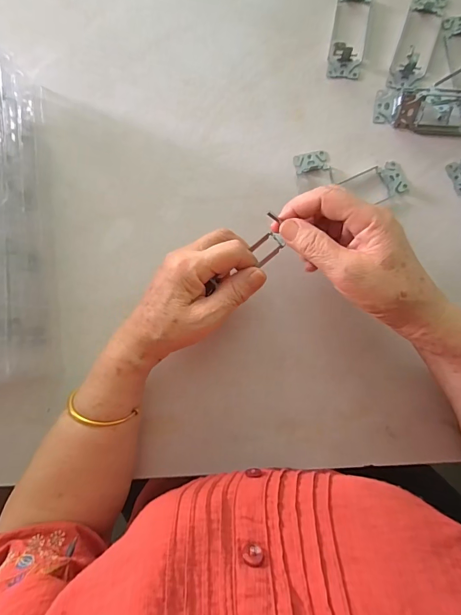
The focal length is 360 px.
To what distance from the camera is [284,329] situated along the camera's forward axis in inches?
14.82

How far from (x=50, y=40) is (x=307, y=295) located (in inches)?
16.66

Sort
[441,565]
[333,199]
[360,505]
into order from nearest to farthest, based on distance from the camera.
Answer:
[441,565]
[360,505]
[333,199]

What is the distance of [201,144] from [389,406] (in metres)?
0.332

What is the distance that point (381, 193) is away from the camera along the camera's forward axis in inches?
14.40

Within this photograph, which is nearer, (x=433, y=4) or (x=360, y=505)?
(x=360, y=505)

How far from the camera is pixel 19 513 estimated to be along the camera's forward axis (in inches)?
12.80

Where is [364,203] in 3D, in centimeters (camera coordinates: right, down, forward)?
(10.1, -8.0, 27.4)

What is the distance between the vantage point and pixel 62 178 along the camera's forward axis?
39.9 cm

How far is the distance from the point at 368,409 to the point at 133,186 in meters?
0.339

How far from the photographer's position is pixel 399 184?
365 millimetres

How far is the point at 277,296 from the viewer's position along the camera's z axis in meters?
0.376

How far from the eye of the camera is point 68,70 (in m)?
0.398

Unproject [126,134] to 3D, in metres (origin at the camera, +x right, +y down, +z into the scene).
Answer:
(-0.118, -0.197, 0.393)

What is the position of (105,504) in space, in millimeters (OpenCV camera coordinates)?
(-116, 181, 342)

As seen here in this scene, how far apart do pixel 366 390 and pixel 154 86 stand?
0.397 m

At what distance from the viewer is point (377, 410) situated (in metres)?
0.366

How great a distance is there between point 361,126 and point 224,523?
380mm

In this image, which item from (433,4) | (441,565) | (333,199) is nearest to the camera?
(441,565)

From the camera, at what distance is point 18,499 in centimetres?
32.9

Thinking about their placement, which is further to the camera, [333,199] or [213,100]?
[213,100]

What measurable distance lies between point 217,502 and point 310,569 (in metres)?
0.069
